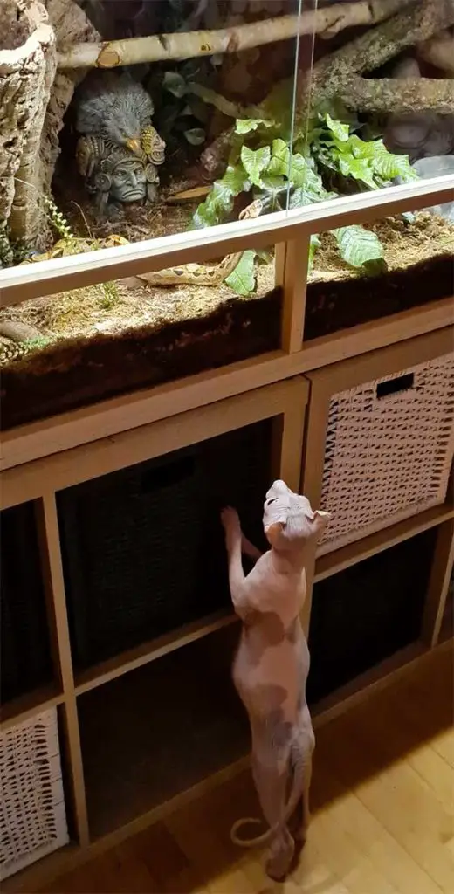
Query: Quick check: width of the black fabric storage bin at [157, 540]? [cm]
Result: 30
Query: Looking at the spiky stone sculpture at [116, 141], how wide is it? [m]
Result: 0.13
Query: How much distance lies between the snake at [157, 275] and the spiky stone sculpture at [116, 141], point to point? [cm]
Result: 21
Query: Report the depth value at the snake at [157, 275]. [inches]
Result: 78
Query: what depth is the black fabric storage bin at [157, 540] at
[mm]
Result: 2117
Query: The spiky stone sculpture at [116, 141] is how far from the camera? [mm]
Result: 1988
